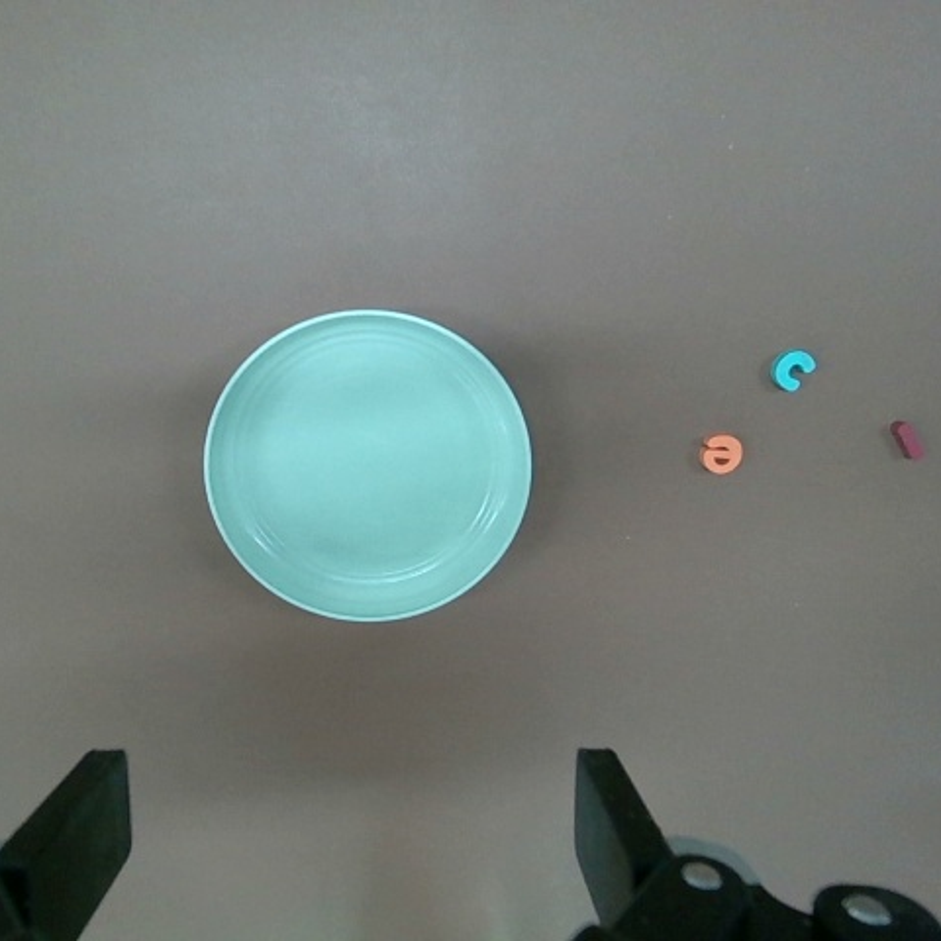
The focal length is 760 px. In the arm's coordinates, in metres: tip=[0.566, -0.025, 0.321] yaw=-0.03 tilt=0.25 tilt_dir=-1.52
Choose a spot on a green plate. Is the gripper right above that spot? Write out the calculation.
Green plate: at (367, 445)
Where the gripper would land: (373, 406)
Gap right in the picture ≈ -0.004 m
Gap up in the picture ≈ -0.025 m
Picture right, in the arm's axes = (cos(yaw), sin(yaw)) = (cos(-0.03), sin(-0.03)) = (1.000, -0.030)
Picture up, in the arm's axes = (-sin(yaw), cos(yaw)) = (0.030, 1.000)
Move = gap right × picture right + gap up × picture up = -0.004 × (1.000, -0.030) + (-0.025) × (0.030, 1.000) = (-0.005, -0.025) m
New position = tip + move = (0.566, -0.025) + (-0.005, -0.025) = (0.561, -0.050) m
Distance to move = √((-0.005)² + (-0.025)²) = 0.025 m
Lined up (within 0.02 m)? 0.025 ≥ 0.02, so no
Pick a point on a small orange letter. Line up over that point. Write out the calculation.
Small orange letter: at (724, 451)
Where the gripper would land: (373, 406)
Gap right in the picture ≈ 0.224 m
Gap up in the picture ≈ -0.035 m
Picture right, in the arm's axes = (cos(yaw), sin(yaw)) = (cos(-0.03), sin(-0.03)) = (1.000, -0.030)
Picture up, in the arm's axes = (-sin(yaw), cos(yaw)) = (0.030, 1.000)
Move = gap right × picture right + gap up × picture up = 0.224 × (1.000, -0.030) + (-0.035) × (0.030, 1.000) = (0.223, -0.042) m
New position = tip + move = (0.566, -0.025) + (0.223, -0.042) = (0.789, -0.067) m
Distance to move = √(0.223² + (-0.042)²) = 0.227 m
Already lined up (within 0.02 m)? 0.227 ≥ 0.02, so no
